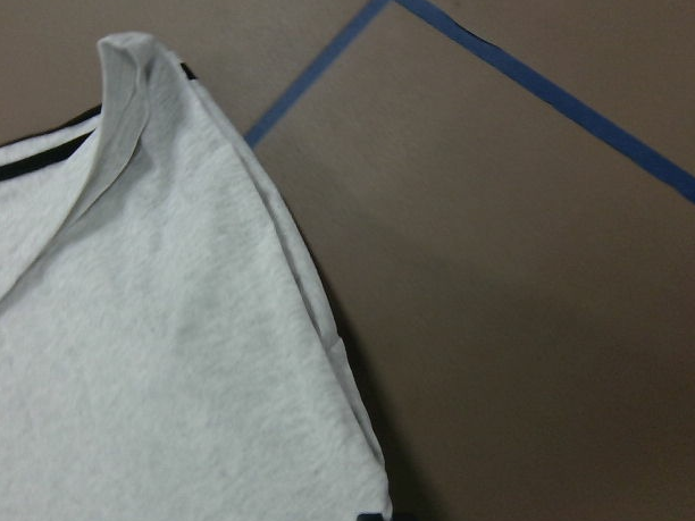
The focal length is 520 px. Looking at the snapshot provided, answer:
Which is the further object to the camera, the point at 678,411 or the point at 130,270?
the point at 130,270

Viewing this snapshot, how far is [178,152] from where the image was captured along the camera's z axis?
0.286 metres

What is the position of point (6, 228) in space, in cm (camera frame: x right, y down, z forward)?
(-19.6, -1.8, 30.0)

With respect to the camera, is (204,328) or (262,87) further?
(262,87)

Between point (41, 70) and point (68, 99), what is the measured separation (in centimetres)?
3.6

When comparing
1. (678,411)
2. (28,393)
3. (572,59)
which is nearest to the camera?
(678,411)

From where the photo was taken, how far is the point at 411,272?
0.840ft

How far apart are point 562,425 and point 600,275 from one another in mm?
68

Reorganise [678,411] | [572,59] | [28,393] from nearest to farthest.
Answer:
[678,411]
[572,59]
[28,393]

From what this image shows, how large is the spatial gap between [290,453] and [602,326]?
0.494ft

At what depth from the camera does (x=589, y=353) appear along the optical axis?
23.0cm

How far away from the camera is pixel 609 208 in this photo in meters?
0.240

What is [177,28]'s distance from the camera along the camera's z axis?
1.061ft

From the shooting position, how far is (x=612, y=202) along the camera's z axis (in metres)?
0.240

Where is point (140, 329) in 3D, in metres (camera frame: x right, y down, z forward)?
(-0.106, 0.035, 0.267)

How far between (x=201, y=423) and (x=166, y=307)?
6.1 centimetres

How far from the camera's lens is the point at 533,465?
226mm

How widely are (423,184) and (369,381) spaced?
0.331 feet

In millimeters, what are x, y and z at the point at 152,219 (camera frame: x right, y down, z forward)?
(-104, -22, 280)

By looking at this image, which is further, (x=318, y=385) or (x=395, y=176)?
(x=395, y=176)

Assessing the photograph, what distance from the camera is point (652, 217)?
9.24 inches

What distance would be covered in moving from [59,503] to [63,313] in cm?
9.6

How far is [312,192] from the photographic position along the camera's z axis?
277 millimetres
